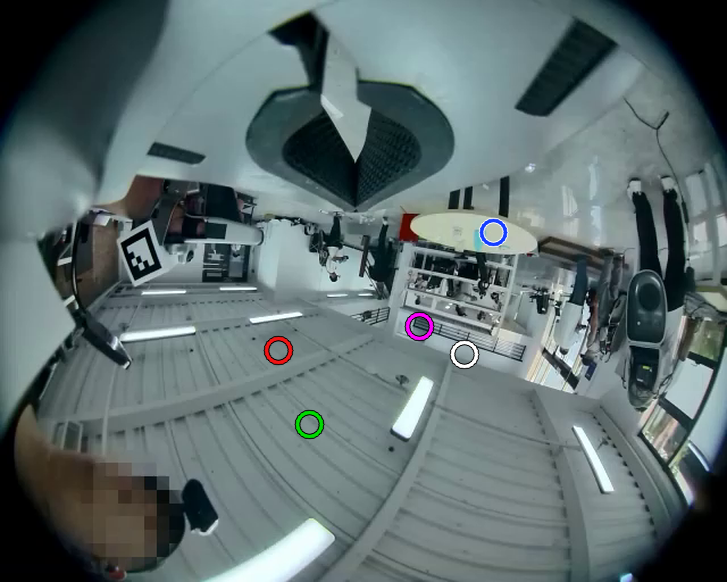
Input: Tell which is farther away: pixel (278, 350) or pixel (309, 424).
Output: pixel (278, 350)
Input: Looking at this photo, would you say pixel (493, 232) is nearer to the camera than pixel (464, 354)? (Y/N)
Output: Y
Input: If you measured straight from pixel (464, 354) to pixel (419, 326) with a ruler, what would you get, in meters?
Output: ~2.65 m
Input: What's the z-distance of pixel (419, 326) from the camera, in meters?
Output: ~8.84 m
